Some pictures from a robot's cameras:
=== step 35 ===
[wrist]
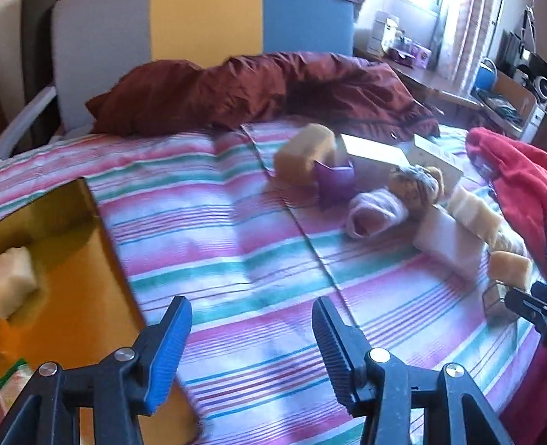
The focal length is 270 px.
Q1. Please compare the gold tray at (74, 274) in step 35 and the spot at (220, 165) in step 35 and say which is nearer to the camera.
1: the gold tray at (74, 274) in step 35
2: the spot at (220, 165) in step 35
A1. 1

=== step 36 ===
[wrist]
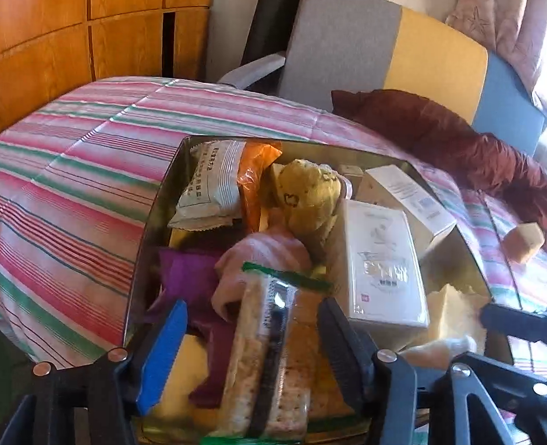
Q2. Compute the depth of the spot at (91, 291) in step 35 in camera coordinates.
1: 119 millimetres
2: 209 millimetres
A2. 2

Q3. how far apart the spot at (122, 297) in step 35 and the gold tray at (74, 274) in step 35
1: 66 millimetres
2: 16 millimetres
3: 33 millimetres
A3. 1

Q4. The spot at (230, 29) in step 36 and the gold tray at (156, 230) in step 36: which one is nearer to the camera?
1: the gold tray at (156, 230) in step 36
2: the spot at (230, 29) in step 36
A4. 1

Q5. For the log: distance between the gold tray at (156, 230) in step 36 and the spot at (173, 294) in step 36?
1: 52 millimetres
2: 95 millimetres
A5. 1

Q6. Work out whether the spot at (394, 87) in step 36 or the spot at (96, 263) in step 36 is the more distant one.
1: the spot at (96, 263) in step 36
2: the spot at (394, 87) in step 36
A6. 2

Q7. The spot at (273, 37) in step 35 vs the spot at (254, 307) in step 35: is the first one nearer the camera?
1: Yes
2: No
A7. 2

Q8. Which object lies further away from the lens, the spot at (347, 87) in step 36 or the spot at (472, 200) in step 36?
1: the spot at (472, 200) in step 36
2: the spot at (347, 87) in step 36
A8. 2

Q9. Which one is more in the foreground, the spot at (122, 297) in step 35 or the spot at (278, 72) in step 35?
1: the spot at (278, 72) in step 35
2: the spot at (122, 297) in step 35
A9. 2

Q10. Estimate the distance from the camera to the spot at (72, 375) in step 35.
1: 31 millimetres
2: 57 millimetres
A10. 2

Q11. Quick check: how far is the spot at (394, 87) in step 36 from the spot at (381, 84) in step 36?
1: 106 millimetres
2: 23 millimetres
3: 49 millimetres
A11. 3

